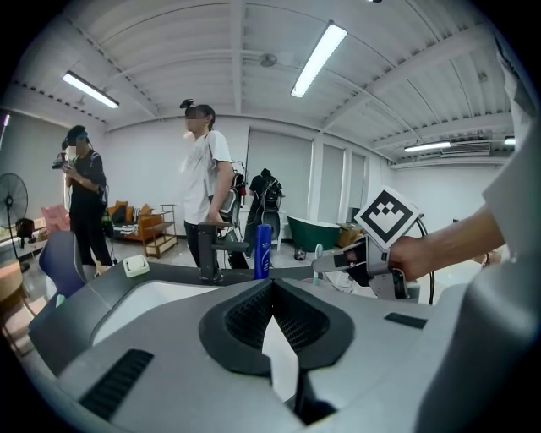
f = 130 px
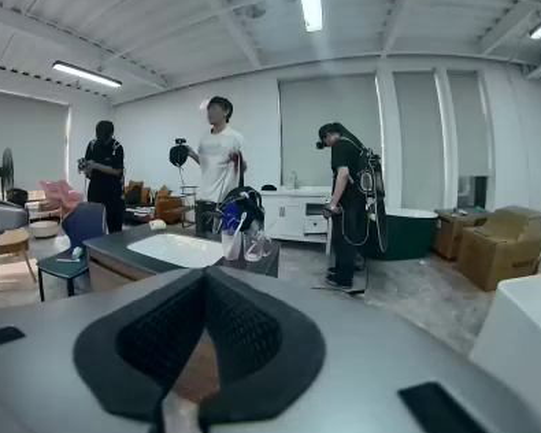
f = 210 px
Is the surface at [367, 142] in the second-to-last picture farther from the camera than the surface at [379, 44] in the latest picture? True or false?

True

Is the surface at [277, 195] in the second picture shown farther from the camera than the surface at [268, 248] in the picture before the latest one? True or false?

True

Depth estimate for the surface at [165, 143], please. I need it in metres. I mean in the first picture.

2.09 meters

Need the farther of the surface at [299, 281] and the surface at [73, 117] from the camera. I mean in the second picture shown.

The surface at [73, 117]

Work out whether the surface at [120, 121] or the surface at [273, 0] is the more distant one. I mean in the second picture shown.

The surface at [120, 121]

